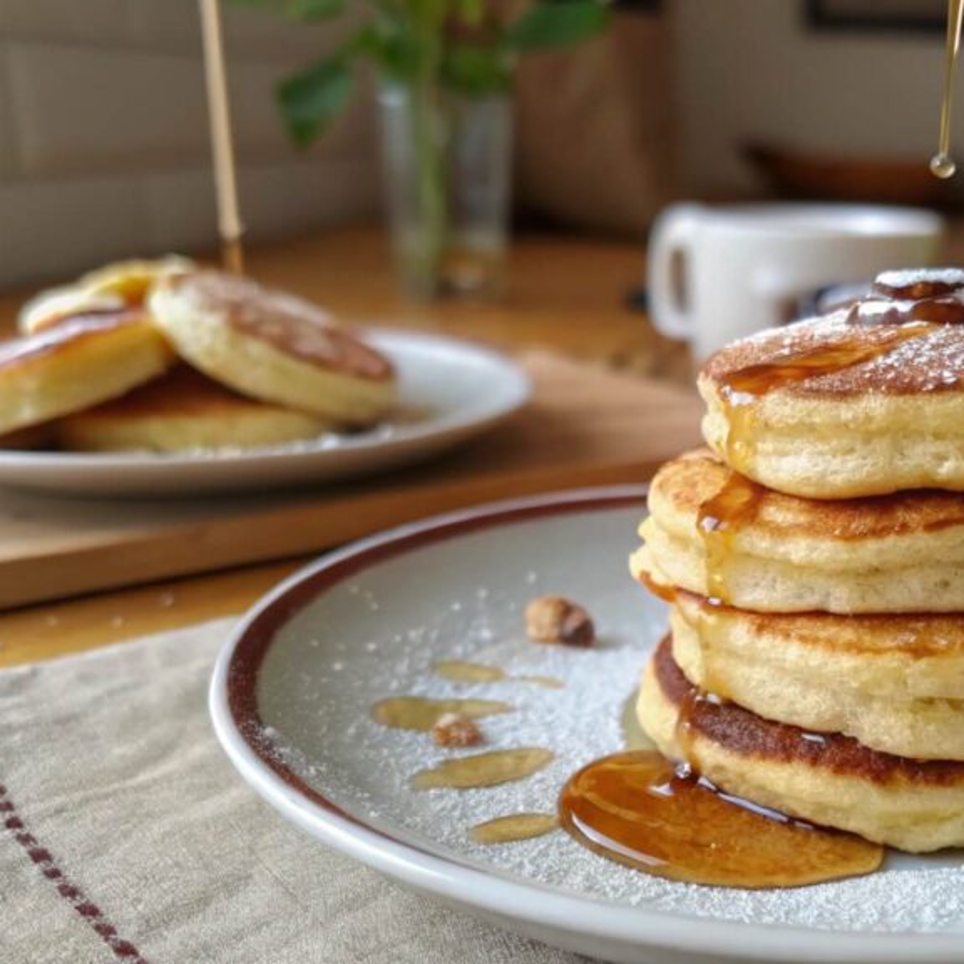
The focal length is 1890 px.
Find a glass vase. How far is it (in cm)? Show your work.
Pixel: (447, 188)
Edges: (439, 86), (454, 293)
Size in the image = √((454 − 439)² + (293 − 86)²) = 208 px
Real size ≈ 10.9 cm
Depth = focal length × real size / size in the image = 1890 × 10.9 / 208 = 99.0 cm
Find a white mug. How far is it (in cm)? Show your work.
Pixel: (770, 263)
Edges: (650, 287), (941, 221)
Size in the image = √((941 − 650)² + (287 − 221)²) = 298 px
Real size ≈ 12.6 cm
Depth = focal length × real size / size in the image = 1890 × 12.6 / 298 = 79.9 cm
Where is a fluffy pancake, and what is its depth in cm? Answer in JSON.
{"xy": [892, 544], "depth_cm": 39.9}
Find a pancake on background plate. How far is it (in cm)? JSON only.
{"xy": [34, 382], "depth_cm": 54.9}
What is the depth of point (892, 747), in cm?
40.8
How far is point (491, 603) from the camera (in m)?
0.51
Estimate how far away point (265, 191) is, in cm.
123.2
